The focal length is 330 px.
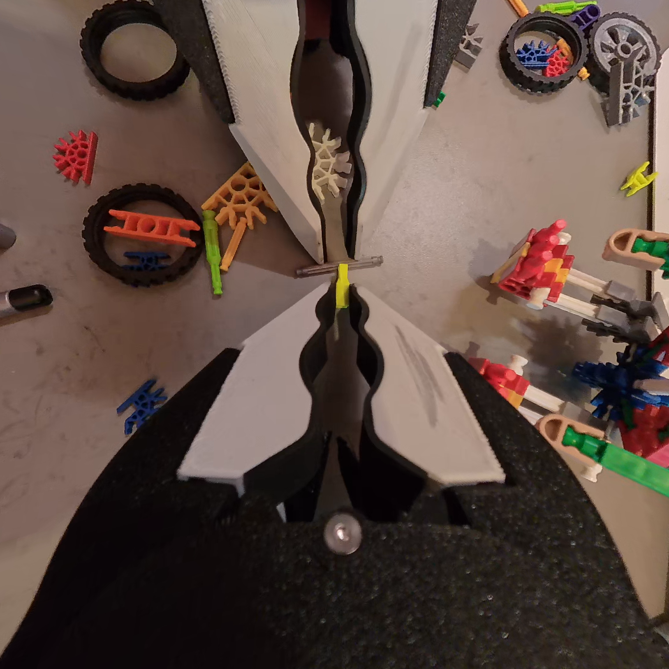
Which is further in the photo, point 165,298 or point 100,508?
point 165,298

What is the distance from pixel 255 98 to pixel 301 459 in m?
0.10

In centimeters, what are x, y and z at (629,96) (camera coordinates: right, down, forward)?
(15.8, -12.7, 16.8)

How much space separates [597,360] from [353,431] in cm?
12.8

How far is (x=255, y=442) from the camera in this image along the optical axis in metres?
0.07

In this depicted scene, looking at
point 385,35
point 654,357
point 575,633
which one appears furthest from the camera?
point 654,357

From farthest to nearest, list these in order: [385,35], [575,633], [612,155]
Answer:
[612,155] > [385,35] > [575,633]

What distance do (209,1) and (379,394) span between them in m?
0.11

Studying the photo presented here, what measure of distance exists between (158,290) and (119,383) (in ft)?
0.14

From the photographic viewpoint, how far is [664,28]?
18.3 cm

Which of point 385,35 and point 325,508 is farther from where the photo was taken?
point 325,508

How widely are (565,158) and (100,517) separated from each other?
0.772 feet

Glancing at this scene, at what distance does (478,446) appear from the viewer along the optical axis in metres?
0.07

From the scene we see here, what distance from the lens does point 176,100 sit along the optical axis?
0.503 ft

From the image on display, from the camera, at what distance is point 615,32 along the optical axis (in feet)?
0.58

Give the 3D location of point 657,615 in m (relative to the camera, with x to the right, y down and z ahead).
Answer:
(0.153, 0.133, 0.156)

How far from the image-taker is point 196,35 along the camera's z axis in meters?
0.09

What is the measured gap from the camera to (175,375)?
145mm

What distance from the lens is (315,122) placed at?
0.16m

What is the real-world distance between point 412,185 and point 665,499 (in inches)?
7.86

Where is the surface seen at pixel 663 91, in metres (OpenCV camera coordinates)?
(0.186, -0.137, 0.176)

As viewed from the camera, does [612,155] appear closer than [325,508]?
No

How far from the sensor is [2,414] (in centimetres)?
13.7
